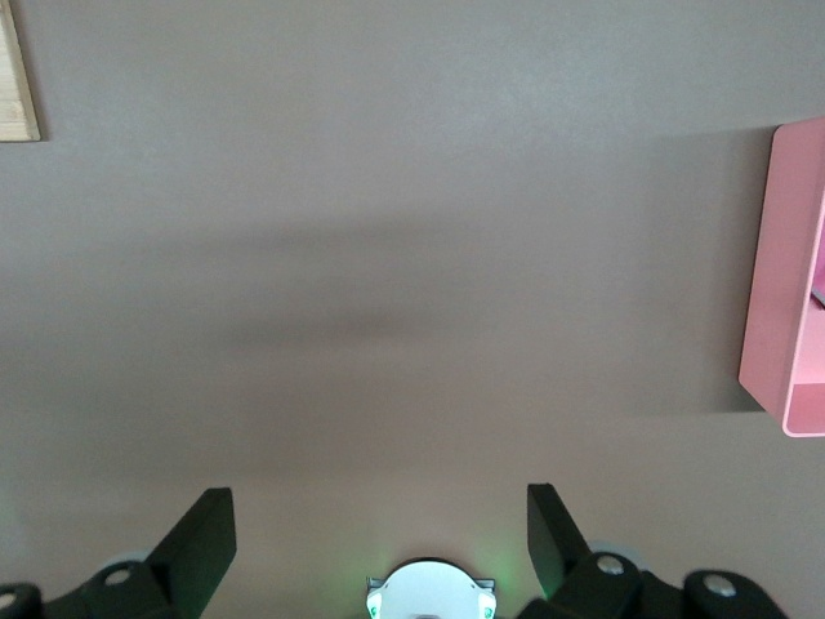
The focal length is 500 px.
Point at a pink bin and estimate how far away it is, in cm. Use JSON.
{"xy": [783, 353], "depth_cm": 50.6}
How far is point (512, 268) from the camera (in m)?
0.578
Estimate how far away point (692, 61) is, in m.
0.502
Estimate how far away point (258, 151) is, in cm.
55.7
